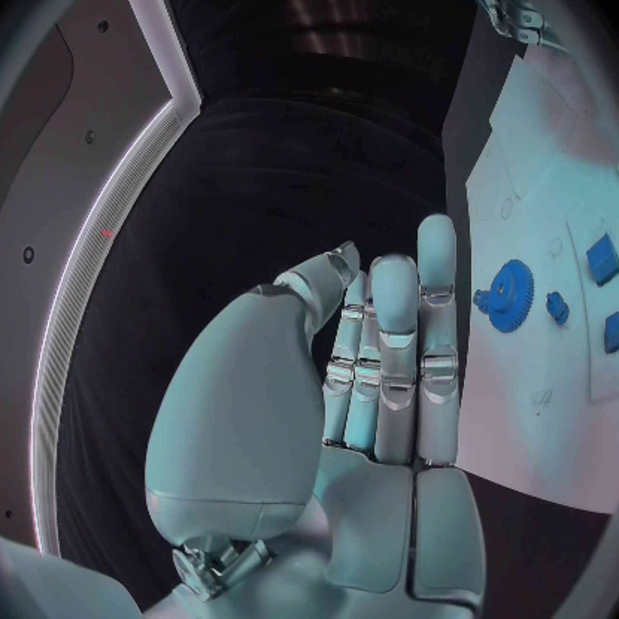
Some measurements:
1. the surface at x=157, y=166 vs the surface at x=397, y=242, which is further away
the surface at x=157, y=166
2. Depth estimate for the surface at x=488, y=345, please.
around 18.4 centimeters
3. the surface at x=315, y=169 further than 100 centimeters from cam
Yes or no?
no
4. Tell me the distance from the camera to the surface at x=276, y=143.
around 83.2 centimeters
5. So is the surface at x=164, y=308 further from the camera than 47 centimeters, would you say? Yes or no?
yes
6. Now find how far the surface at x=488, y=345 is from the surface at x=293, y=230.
around 62.5 centimeters
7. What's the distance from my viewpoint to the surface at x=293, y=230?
around 69.1 centimeters
